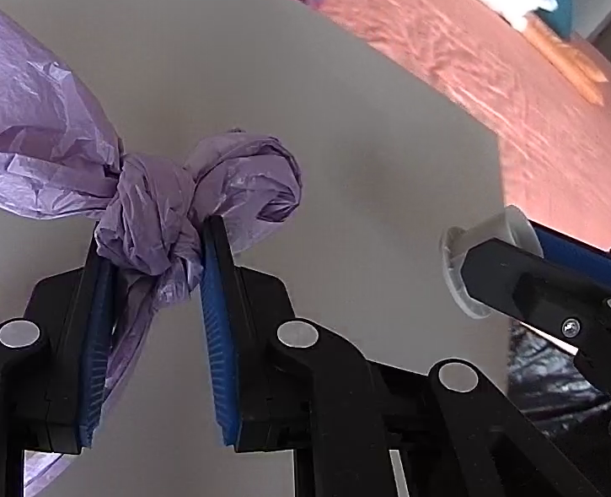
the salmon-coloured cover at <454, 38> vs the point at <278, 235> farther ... the salmon-coloured cover at <454, 38>
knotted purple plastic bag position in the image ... <9, 122>
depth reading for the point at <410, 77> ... 37.8 centimetres
